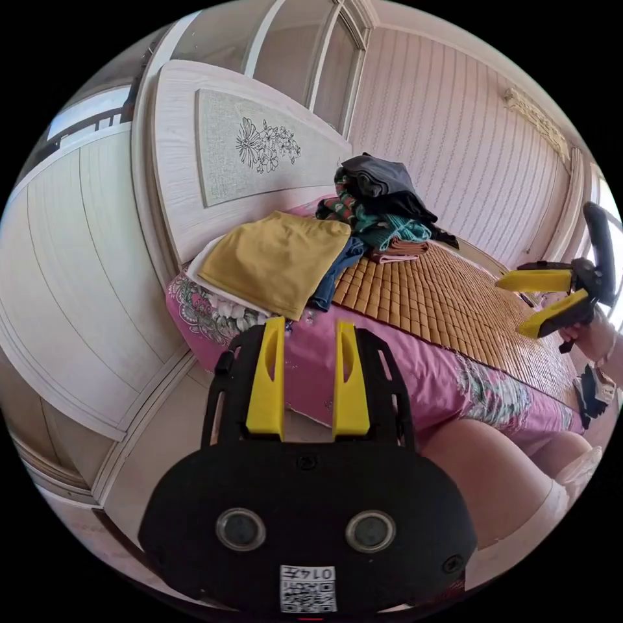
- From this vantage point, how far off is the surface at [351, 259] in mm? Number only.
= 516
